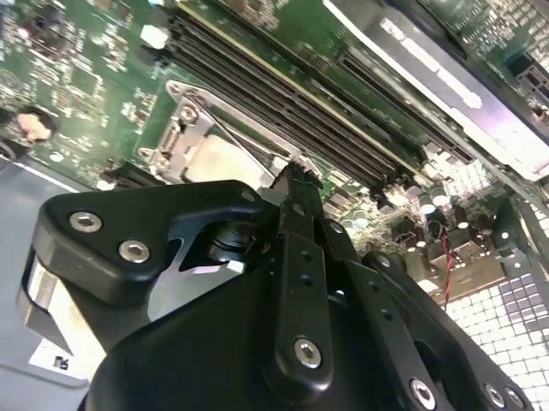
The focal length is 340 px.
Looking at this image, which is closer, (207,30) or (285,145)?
(207,30)

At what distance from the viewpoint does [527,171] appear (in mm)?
104

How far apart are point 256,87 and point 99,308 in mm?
133

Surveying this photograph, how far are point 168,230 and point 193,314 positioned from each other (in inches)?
0.90

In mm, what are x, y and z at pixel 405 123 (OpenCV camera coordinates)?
(69, -42, 176)

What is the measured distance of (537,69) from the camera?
138mm

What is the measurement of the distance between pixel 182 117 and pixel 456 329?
0.16m

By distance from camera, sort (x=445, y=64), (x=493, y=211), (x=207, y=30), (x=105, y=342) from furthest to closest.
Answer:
(x=493, y=211)
(x=207, y=30)
(x=445, y=64)
(x=105, y=342)

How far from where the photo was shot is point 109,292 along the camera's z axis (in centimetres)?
6.7

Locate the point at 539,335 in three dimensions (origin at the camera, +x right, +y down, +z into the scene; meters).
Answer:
(0.132, 0.065, 0.167)

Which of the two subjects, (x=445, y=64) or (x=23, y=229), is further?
(x=23, y=229)

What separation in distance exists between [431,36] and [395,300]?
2.91 inches

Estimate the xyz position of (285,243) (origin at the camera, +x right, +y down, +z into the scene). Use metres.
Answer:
(0.003, 0.011, 0.092)

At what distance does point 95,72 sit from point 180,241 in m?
0.14

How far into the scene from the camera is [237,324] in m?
0.07

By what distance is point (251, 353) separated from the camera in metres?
0.07

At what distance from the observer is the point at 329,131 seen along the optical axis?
0.18m

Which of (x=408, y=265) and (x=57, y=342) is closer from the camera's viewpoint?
(x=57, y=342)

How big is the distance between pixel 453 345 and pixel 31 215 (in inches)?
9.79

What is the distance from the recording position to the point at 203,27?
0.15 meters

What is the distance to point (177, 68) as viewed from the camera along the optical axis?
17.4 cm

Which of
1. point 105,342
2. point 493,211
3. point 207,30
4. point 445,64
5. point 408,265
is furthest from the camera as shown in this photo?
point 408,265

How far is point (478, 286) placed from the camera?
0.674 feet
